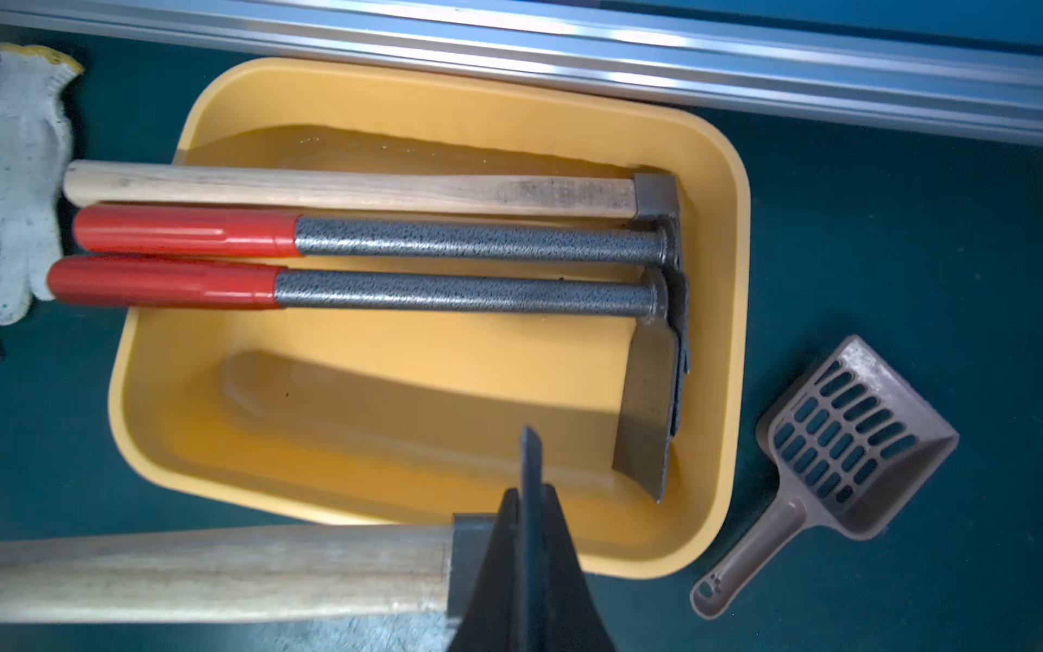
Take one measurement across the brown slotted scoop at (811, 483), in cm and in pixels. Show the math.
Actual span: about 19.3 cm
Endpoints: (694, 607), (907, 383)
Apparent span = sqrt((907 - 694)^2 + (607 - 383)^2) = 309 px
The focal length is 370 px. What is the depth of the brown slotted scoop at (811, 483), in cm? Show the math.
Distance = focal length * actual span / apparent span = 370 * 19.3 / 309 = 23.1 cm
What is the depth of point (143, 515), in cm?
27.0
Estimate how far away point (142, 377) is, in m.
0.22
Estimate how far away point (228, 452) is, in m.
0.23
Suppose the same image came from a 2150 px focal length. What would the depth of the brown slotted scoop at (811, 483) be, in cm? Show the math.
Distance = focal length * actual span / apparent span = 2150 * 19.3 / 309 = 134.3 cm
